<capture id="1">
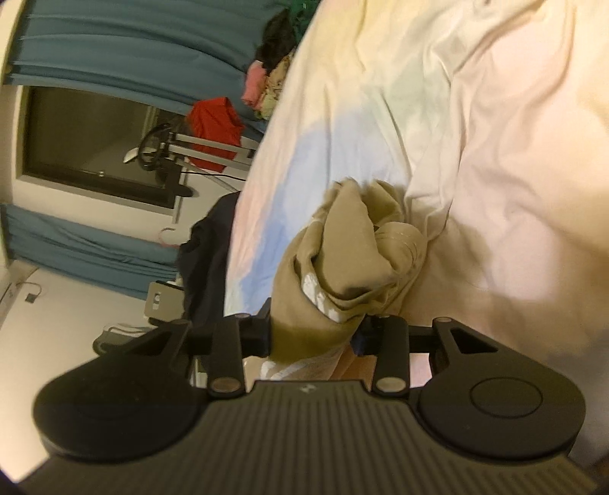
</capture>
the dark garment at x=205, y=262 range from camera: 69.6 cm
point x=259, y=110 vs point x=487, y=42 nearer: point x=487, y=42
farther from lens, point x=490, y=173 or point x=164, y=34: point x=164, y=34
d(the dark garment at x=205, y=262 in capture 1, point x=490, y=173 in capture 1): 67.6 cm
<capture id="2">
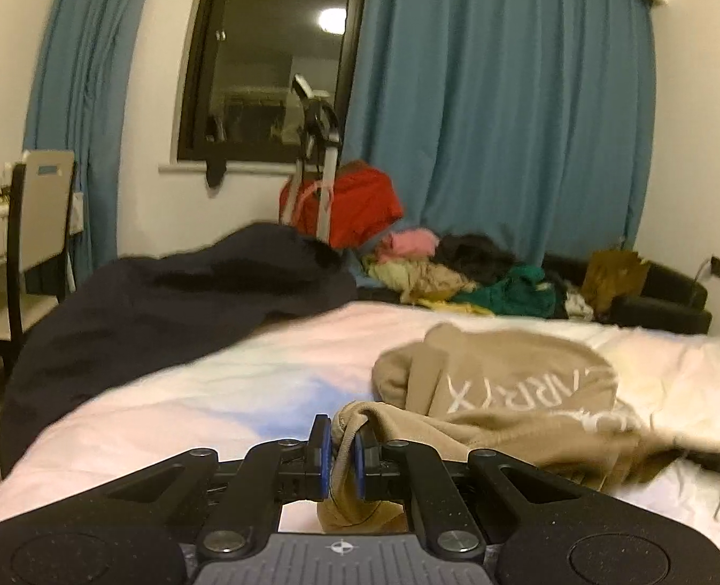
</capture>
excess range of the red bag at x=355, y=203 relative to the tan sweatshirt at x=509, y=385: 90.2 cm
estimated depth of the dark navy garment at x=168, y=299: 42.4 cm
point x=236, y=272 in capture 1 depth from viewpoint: 63.6 cm
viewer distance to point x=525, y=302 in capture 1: 12.1 cm
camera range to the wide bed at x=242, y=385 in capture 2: 39.5 cm
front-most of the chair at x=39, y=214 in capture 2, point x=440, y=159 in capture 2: the chair at x=39, y=214 in capture 2
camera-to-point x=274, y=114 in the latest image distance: 164.1 cm
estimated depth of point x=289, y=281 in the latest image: 52.4 cm
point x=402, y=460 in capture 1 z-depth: 3.6 cm
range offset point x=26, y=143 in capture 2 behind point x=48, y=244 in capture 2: 25.7 cm
